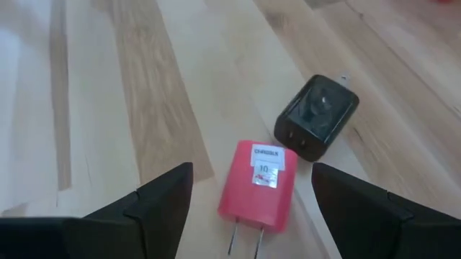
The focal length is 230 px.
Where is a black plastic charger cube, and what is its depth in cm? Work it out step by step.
Position in the image: (312, 119)
Opposite edges: (292, 100), (338, 133)
Apparent size = √((338 − 292)² + (133 − 100)²) = 57 px
Real size ≈ 3.0 cm
Depth = focal length × real size ÷ apparent size = 230 × 3.0 ÷ 57 = 12.1 cm
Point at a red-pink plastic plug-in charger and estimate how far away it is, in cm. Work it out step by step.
Position in the image: (255, 203)
Opposite edges: (223, 193), (289, 209)
Apparent size = √((289 − 223)² + (209 − 193)²) = 68 px
Real size ≈ 3.2 cm
Depth = focal length × real size ÷ apparent size = 230 × 3.2 ÷ 68 = 10.8 cm
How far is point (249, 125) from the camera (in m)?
0.162
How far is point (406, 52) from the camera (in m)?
0.182
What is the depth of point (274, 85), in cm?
17.6
